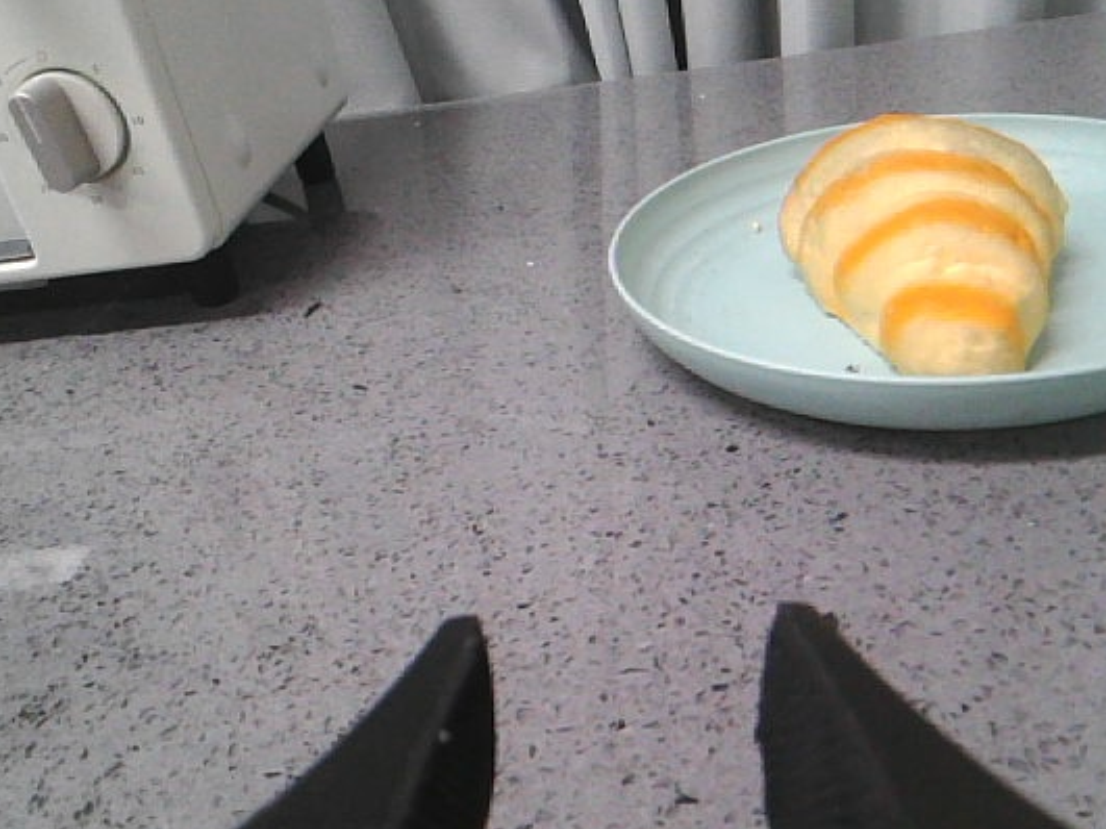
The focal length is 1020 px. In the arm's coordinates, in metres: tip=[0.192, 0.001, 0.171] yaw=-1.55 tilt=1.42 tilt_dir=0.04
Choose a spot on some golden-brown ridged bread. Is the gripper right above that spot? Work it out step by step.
Golden-brown ridged bread: at (927, 238)
Where the gripper would land: below the image
Error right in the image ≈ 0.079 m
Error up in the image ≈ 0.171 m
Image right, in the arm's axes = (cos(yaw), sin(yaw)) = (cos(-1.55), sin(-1.55)) = (0.021, -1.000)
Image up, in the arm's axes = (-sin(yaw), cos(yaw)) = (1.000, 0.021)
Move = error right · image right + error up · image up = 0.079 · (0.021, -1.000) + 0.171 · (1.000, 0.021) = (0.173, -0.075) m
Target = tip + move = (0.192, 0.001) + (0.173, -0.075) = (0.365, -0.074) m
Distance to move = √(0.173² + (-0.075)²) = 0.189 m
Lined up (within 0.02 m)? 0.189 ≥ 0.02, so no
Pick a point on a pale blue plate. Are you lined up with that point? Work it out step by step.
Pale blue plate: at (688, 273)
Where the gripper would land: below the image
Error right in the image ≈ 0.014 m
Error up in the image ≈ 0.238 m
Image right, in the arm's axes = (cos(yaw), sin(yaw)) = (cos(-1.55), sin(-1.55)) = (0.021, -1.000)
Image up, in the arm's axes = (-sin(yaw), cos(yaw)) = (1.000, 0.021)
Move = error right · image right + error up · image up = 0.014 · (0.021, -1.000) + 0.238 · (1.000, 0.021) = (0.238, -0.009) m
Target = tip + move = (0.192, 0.001) + (0.238, -0.009) = (0.430, -0.008) m
Distance to move = √(0.238² + (-0.009)²) = 0.238 m
Lined up (within 0.02 m)? 0.238 ≥ 0.02, so no
